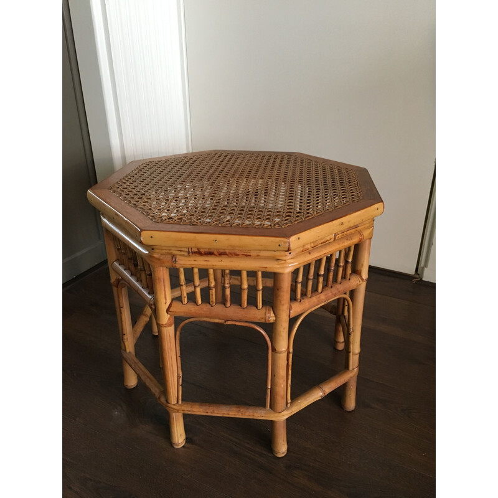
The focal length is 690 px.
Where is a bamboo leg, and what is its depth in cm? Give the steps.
Location: (280, 359)
Endpoints: (277, 455), (281, 273)
Size in pixels = √((281 − 277)² + (455 − 273)²) = 182 px
Real size ≈ 30.9 cm
Depth = focal length × real size ÷ size in pixels = 690 × 30.9 ÷ 182 = 117.1 cm
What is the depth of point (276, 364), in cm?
117.6
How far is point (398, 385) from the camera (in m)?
1.417
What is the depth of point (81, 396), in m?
1.399
